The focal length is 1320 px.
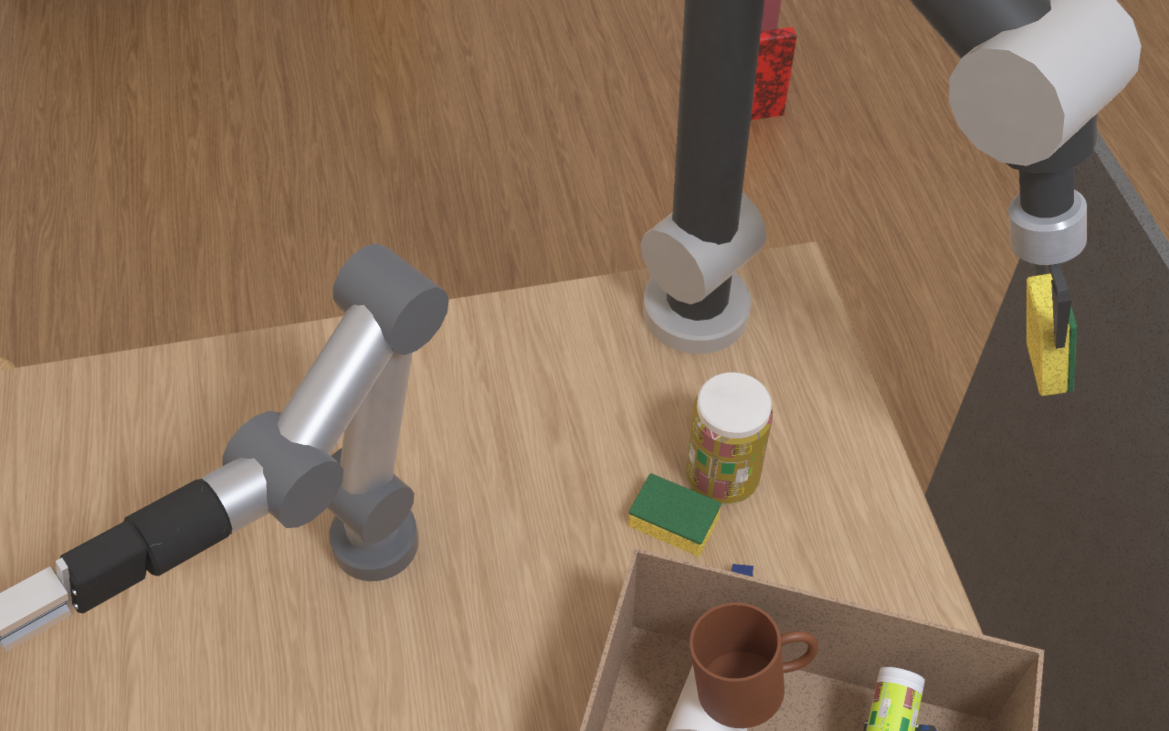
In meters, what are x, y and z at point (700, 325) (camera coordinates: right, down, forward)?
(0.146, -0.050, 1.650)

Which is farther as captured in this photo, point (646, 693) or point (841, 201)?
point (841, 201)

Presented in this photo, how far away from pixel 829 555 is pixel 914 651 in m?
0.21

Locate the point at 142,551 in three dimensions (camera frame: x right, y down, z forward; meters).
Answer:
(-0.366, 0.154, 1.091)

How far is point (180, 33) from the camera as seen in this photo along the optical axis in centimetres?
336.7

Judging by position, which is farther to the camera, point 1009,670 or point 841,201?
point 841,201

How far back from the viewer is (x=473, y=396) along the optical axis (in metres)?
1.63

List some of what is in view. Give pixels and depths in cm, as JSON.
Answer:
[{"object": "mug", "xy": [742, 653], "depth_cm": 133.2}]

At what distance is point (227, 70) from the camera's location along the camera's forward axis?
3282mm

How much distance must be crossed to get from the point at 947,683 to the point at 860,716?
0.10 metres

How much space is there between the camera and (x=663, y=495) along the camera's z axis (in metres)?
1.50

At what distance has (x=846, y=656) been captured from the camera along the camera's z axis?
1.36 m

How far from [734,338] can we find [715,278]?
0.14m

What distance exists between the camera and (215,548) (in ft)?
4.92

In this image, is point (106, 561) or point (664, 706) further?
point (664, 706)

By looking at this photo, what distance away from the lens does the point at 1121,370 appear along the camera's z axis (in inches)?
67.06

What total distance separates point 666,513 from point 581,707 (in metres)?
0.24

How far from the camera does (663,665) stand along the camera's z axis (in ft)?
4.63
